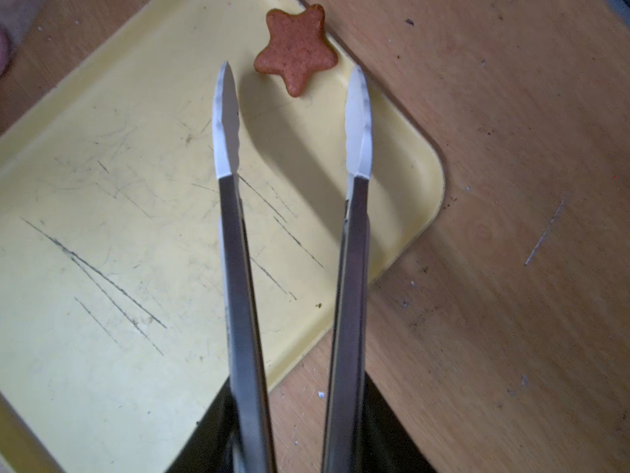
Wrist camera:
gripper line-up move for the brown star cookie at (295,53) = 0 centimeters right, 11 centimeters up
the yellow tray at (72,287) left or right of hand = Left
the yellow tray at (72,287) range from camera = 17 centimeters
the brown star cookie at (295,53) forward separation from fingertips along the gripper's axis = 14 centimeters
